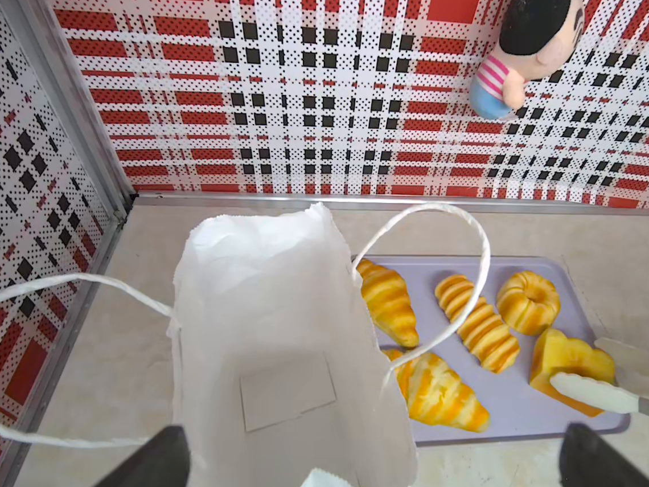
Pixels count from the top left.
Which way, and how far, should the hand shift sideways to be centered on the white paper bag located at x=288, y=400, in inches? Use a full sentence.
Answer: Relative to the jaws, the side-to-side position of the white paper bag located at x=288, y=400 is 4.0 in to the left.
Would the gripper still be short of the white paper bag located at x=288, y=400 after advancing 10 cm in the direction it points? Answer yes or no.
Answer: Yes
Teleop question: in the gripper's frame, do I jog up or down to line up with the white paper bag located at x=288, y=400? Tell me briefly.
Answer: Move down.
